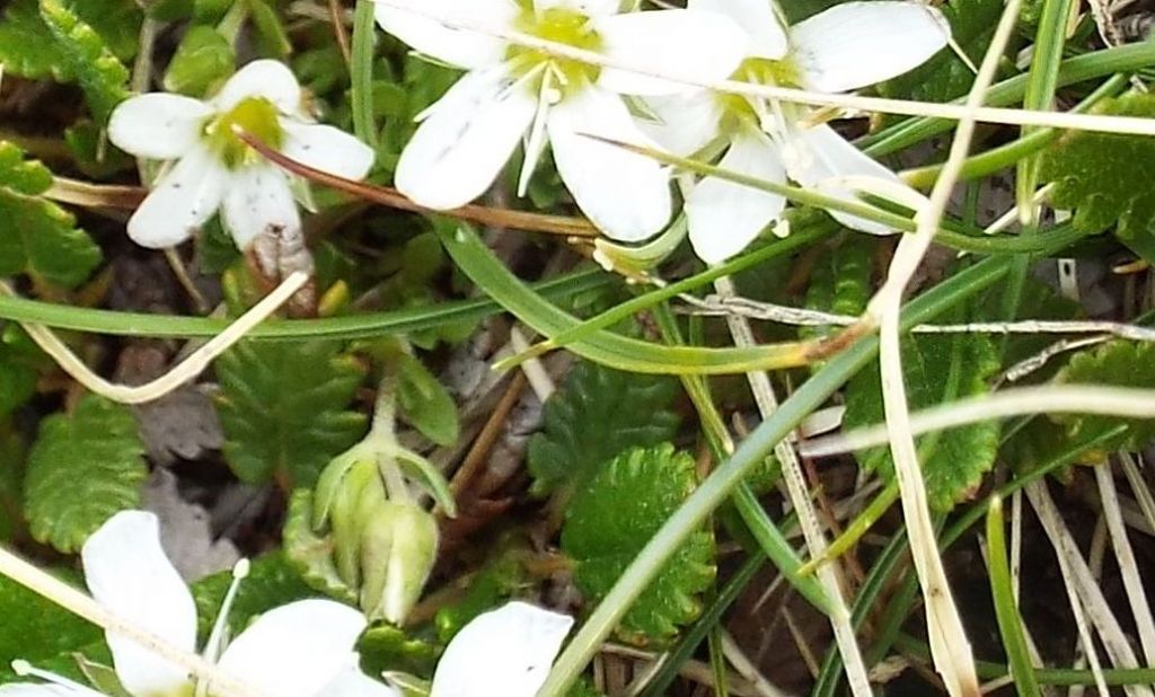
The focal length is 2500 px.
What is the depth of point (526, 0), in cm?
13.9
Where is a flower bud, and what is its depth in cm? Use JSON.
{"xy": [396, 558], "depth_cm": 14.3}
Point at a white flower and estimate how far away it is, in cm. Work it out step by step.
Location: (227, 155)
Endpoints: (121, 148), (368, 146)
Size in the image = √((368 - 121)² + (148 - 146)²) = 247 px
Actual size ≈ 1.4 cm
Distance from the camera = focal length · actual size / size in the image = 2500 · 1.4 / 247 = 14.2 cm
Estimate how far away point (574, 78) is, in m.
0.138
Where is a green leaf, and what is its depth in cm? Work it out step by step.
Location: (628, 531)
Endpoints: (624, 452), (661, 642)
Size in the image = √((661 - 624)² + (642 - 452)²) = 194 px
Actual size ≈ 1.1 cm
Distance from the camera = focal length · actual size / size in the image = 2500 · 1.1 / 194 = 14.2 cm
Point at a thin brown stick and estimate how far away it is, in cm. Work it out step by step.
Location: (411, 206)
Endpoints: (237, 134), (597, 235)
Size in the image = √((597 - 237)² + (235 - 134)²) = 374 px
Actual size ≈ 2.2 cm
Distance from the camera = focal length · actual size / size in the image = 2500 · 2.2 / 374 = 14.7 cm
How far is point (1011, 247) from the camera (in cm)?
14.3
